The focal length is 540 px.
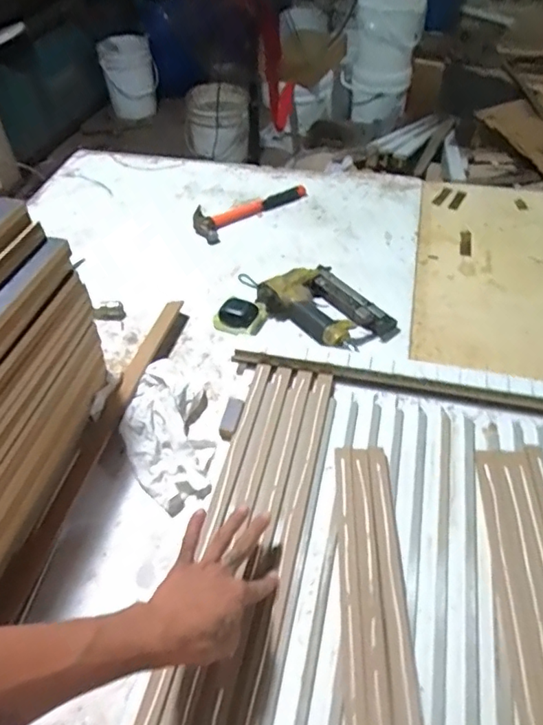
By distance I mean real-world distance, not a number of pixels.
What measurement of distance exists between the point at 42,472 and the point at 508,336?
69.6 cm

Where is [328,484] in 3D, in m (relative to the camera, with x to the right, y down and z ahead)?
(0.069, 0.147, 0.650)

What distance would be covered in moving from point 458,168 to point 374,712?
1.924 m

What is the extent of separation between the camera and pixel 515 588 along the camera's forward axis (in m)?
0.560

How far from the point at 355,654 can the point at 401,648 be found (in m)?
0.047

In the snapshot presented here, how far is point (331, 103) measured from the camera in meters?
2.559

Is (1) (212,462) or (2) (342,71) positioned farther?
(2) (342,71)

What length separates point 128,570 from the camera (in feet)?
2.014

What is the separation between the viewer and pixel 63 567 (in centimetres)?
61.9

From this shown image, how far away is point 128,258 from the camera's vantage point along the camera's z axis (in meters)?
1.015

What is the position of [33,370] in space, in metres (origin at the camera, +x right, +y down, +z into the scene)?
(-0.262, 0.009, 0.591)

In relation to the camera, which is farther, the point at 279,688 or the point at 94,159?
the point at 94,159

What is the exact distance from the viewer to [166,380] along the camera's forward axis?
74.4 centimetres

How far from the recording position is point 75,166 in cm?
118.3

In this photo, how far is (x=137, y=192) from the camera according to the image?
112.6 cm

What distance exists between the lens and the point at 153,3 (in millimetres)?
2323

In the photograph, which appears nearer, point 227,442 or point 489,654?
point 489,654

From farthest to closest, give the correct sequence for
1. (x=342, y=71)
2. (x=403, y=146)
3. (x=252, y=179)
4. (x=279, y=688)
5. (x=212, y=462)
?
(x=342, y=71) → (x=403, y=146) → (x=252, y=179) → (x=212, y=462) → (x=279, y=688)

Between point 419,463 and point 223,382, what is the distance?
0.299 meters

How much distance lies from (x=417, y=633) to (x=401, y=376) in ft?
1.057

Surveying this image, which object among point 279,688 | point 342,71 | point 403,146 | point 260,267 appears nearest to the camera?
point 279,688

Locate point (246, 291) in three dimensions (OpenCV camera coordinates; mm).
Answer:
(-44, -125, 944)

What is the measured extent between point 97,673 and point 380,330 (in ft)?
1.995
